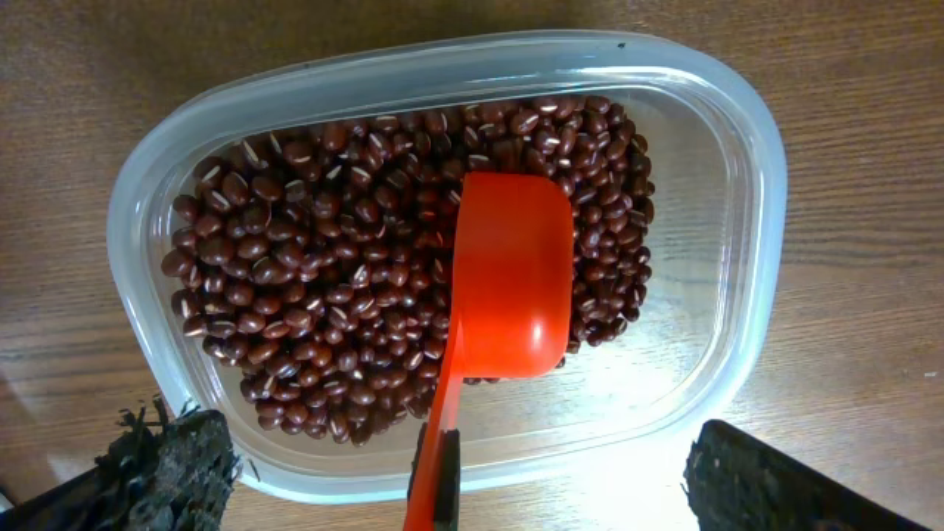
Relative to the gripper, the scoop at [512, 258] is on the right.
Judged by distance to the camera, the scoop at [512, 258] versus the container at [627, 403] is closer.
Decreasing the gripper's distance from the container at [627, 403] requires a lateral move to the right.
the on-screen vertical direction for getting the container at [627, 403] to the scoop at [512, 258] is up
